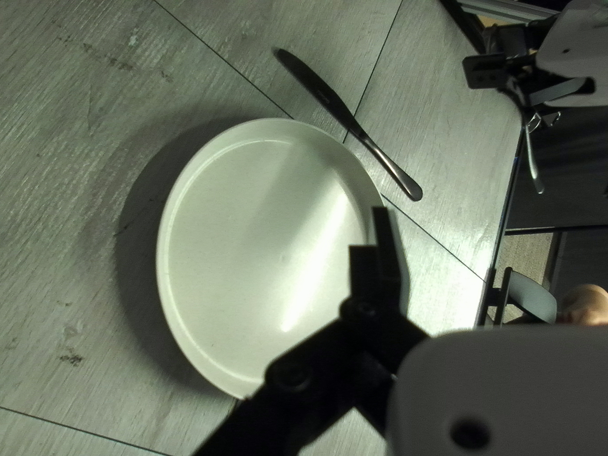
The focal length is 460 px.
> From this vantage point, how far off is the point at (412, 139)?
Close to 572 millimeters.
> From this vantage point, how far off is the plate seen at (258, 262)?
Close to 420 millimeters.
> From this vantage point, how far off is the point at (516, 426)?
Close to 63 millimeters.
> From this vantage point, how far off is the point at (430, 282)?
Close to 564 millimeters.
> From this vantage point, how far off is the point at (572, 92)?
Close to 346 millimeters.
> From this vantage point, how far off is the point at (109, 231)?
Close to 352 millimeters.
